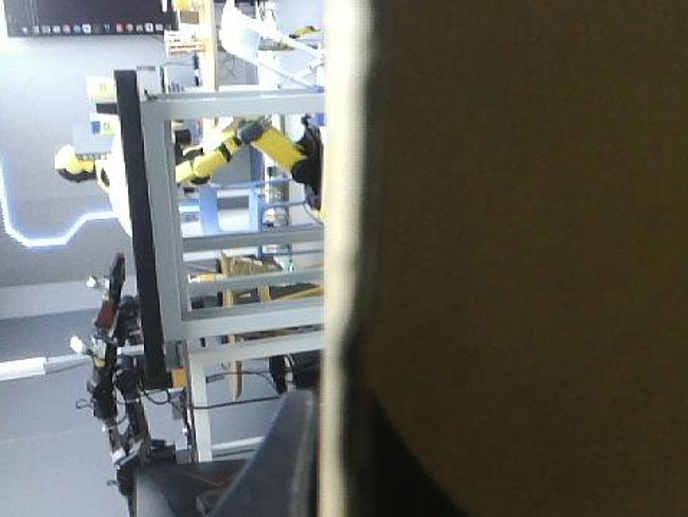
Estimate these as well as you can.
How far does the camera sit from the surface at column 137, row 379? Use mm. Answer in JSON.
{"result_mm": 2276}
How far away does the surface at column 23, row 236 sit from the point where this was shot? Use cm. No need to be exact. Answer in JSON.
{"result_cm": 591}
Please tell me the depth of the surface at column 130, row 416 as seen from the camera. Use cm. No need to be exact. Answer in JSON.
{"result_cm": 236}
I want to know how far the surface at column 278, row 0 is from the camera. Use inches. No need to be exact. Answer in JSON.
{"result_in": 188}
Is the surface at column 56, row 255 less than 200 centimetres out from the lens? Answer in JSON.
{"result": false}
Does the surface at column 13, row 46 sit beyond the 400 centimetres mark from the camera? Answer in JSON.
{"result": true}
